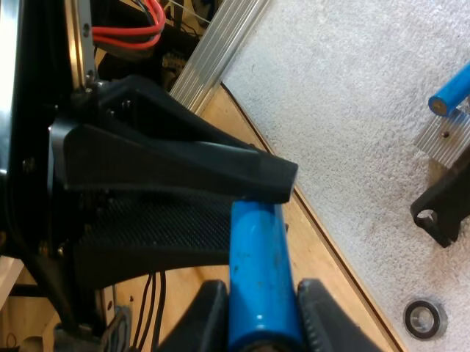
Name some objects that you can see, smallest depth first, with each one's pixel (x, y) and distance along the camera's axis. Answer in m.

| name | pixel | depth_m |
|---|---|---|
| black plastic bracket | [131, 135] | 0.146 |
| black plastic bracket | [440, 210] | 0.326 |
| ribbed aluminum plate | [443, 139] | 0.336 |
| ribbed aluminum plate | [233, 20] | 0.601 |

